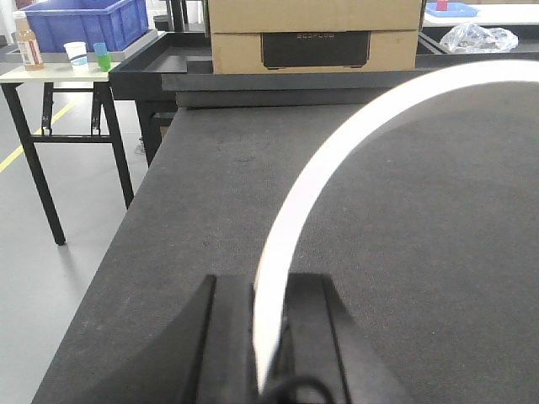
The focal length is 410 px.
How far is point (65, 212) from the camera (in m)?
2.120
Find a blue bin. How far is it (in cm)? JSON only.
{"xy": [114, 23], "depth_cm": 159.4}
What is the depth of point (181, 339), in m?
0.081
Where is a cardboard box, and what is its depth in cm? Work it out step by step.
Location: (258, 35)
Edges: (211, 37), (416, 37)
Apparent span = 416 - 211 = 205 px
Real span: about 46.1 cm
Depth = focal length * real span / apparent span = 410 * 46.1 / 205 = 92.2 cm
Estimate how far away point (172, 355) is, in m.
0.076
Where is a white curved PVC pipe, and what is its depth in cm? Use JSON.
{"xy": [472, 86], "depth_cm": 11.6}
